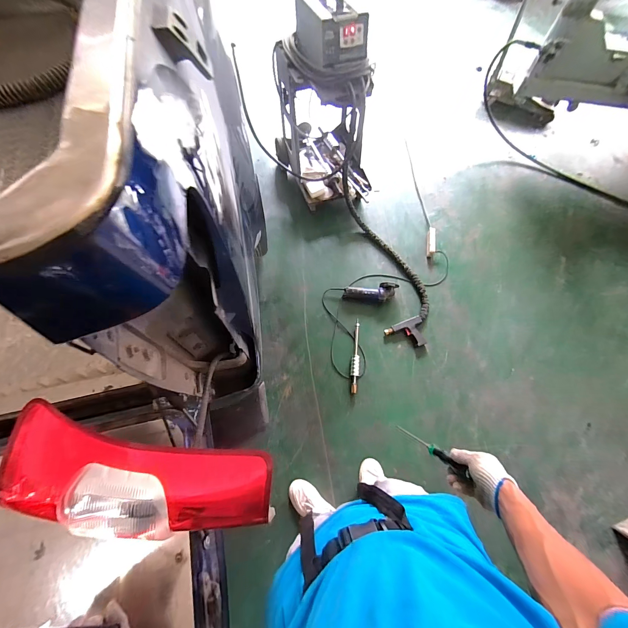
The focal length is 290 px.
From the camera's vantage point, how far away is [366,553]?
0.336 m

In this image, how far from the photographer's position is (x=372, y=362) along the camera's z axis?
57.92 inches

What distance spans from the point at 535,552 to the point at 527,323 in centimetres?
152.6

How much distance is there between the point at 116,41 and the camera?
0.304 m

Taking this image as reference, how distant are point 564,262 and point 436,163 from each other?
1034 mm

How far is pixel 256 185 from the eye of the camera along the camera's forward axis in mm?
1004

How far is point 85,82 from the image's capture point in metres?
0.271

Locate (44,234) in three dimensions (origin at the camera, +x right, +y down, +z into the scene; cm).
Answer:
(-18.1, -5.3, 19.7)

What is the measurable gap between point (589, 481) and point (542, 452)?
0.211 metres

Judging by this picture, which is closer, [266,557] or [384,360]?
[266,557]

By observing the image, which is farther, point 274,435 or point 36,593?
point 274,435

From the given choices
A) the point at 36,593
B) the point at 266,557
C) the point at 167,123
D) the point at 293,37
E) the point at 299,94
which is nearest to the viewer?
the point at 167,123

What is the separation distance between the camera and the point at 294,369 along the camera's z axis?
146.1 cm

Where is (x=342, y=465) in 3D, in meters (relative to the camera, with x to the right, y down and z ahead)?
(0.124, 0.667, 1.293)

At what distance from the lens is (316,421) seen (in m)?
1.365

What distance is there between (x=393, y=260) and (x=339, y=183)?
559 millimetres

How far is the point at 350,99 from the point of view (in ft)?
4.186

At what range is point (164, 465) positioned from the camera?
17.58 inches

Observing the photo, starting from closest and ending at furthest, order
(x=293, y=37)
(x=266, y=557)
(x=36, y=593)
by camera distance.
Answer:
1. (x=36, y=593)
2. (x=266, y=557)
3. (x=293, y=37)

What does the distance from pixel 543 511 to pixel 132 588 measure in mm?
1493

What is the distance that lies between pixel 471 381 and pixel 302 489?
0.951 metres

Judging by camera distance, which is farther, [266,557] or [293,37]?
[293,37]

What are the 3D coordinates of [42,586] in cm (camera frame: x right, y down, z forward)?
(-45.2, 45.3, 48.9)
